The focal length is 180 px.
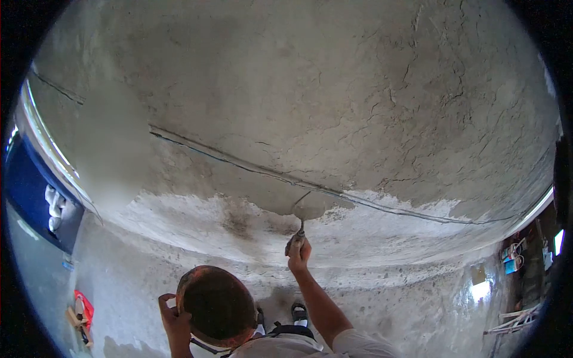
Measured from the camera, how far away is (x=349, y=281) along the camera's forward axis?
4.176 feet

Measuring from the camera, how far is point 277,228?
0.651 meters

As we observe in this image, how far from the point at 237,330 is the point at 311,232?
0.437 m

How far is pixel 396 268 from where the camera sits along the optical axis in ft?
4.111

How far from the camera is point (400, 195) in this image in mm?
415

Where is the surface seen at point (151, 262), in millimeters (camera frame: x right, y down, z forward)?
(-1193, 709, 1179)

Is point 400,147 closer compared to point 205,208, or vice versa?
point 400,147

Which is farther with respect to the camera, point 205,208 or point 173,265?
point 173,265

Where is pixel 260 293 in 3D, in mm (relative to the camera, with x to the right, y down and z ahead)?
(-207, 882, 1260)

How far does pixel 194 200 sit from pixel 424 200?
711 mm

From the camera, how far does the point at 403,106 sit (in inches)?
8.97

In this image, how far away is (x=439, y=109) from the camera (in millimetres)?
207

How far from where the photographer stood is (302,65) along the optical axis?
0.206m

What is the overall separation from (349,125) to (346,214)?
1.023 feet

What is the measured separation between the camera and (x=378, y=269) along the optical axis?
1.282m

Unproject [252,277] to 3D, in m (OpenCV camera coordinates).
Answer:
(-0.260, 0.733, 1.276)

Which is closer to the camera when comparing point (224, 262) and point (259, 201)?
point (259, 201)

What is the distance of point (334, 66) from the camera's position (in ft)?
0.667

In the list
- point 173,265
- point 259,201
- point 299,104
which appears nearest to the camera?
point 299,104

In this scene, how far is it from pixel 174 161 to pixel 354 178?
42.8 cm

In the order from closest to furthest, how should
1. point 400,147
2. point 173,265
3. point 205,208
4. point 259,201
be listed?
point 400,147 → point 259,201 → point 205,208 → point 173,265

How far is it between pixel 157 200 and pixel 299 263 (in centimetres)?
57.3

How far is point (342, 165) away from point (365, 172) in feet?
0.187
